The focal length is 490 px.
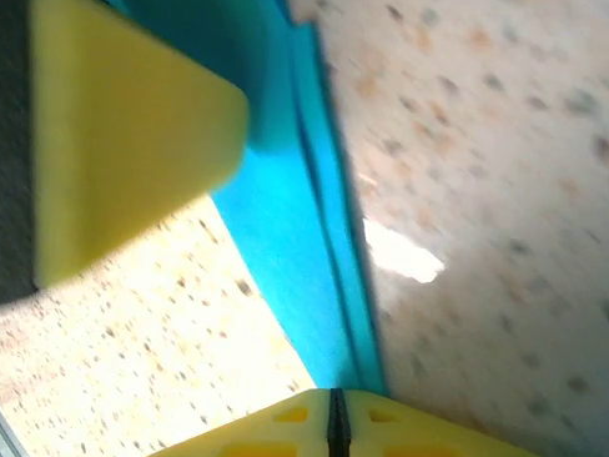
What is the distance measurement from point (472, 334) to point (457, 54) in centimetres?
4.1

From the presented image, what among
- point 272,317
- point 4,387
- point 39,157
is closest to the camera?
point 39,157

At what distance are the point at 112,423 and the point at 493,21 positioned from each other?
0.170 meters

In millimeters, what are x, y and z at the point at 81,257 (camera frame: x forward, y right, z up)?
(62, -28, -4)

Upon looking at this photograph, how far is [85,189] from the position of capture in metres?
0.059

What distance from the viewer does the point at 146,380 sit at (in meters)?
0.147

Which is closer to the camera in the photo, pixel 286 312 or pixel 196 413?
pixel 286 312

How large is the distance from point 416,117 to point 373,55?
0.038 feet

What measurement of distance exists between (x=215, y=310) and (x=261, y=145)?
44mm

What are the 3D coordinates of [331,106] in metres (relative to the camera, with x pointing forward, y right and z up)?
(0.080, 0.004, 0.020)

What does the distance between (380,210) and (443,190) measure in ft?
0.039

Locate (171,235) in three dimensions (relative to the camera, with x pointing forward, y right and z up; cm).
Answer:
(12.0, -3.2, -0.2)

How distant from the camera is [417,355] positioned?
3.16 inches

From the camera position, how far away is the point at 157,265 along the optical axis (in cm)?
12.7

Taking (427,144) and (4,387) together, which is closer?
(427,144)

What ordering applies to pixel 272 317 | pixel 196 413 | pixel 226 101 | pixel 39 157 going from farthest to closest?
pixel 196 413
pixel 272 317
pixel 226 101
pixel 39 157

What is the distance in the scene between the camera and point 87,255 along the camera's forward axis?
62mm

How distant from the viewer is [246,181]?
9.5 centimetres

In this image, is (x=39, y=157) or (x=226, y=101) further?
(x=226, y=101)

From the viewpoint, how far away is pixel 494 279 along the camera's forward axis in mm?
68

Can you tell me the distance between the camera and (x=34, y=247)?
5.9cm

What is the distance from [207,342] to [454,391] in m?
0.065

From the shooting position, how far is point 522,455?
6.3 cm
